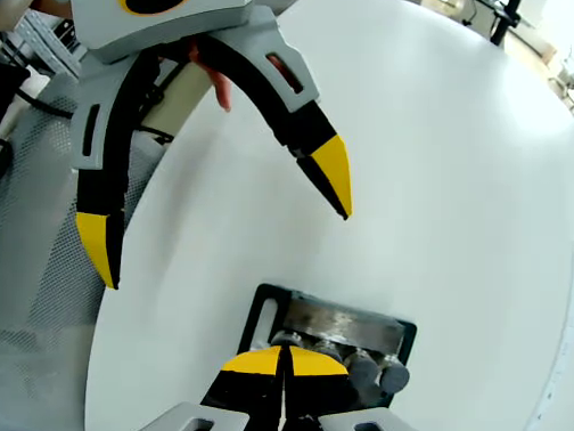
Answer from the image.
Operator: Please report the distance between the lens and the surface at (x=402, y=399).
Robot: 5.8 inches
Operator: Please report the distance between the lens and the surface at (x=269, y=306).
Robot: 7.2 inches
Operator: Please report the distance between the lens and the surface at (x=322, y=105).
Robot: 9.4 inches
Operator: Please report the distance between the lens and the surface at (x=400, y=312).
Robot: 6.8 inches
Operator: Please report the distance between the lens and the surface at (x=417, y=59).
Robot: 10.3 inches
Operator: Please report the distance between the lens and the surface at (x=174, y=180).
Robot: 8.8 inches
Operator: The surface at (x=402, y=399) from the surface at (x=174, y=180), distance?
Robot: 11.9 inches
